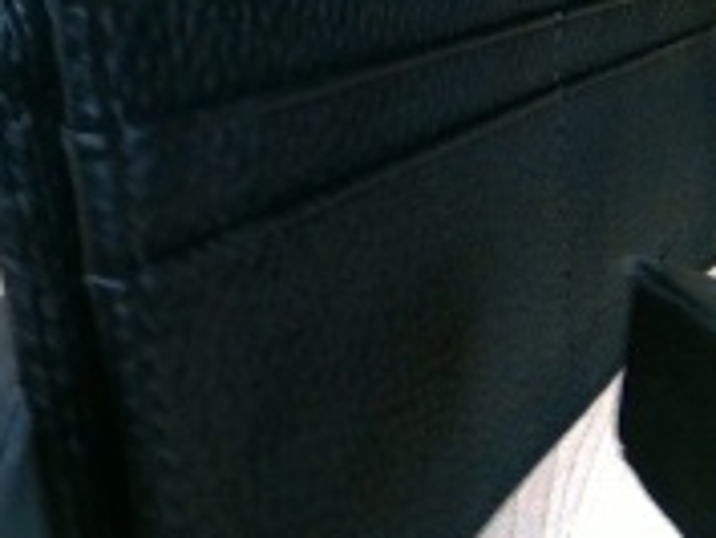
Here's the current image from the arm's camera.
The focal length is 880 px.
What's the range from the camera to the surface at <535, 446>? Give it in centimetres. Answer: 13.7
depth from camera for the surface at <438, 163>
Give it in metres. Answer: 0.098
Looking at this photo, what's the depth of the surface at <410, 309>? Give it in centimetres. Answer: 9.4
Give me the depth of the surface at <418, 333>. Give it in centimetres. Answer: 9.6
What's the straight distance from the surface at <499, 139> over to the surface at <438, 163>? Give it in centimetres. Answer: 2.0
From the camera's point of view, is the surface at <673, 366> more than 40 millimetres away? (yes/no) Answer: yes
